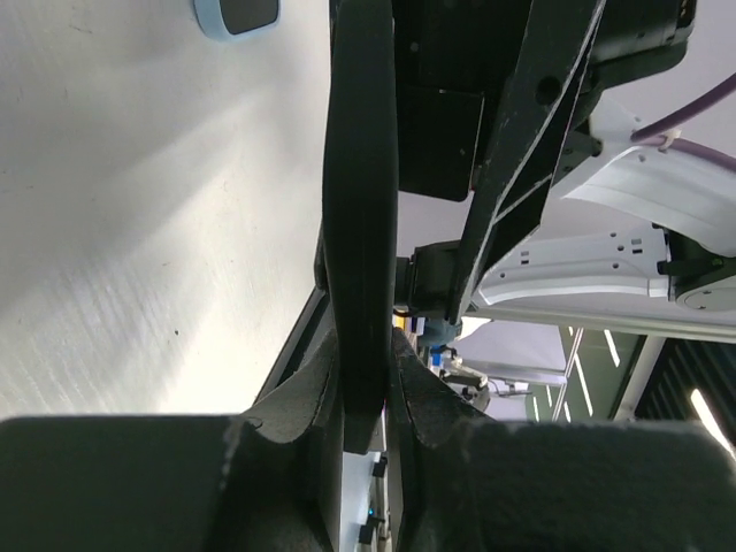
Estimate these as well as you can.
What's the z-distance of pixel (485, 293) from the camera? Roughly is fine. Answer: 50 cm.
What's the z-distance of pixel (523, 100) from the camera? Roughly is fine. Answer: 15 cm.
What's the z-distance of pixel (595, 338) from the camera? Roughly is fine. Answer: 454 cm.
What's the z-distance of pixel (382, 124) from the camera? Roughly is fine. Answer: 8 cm.
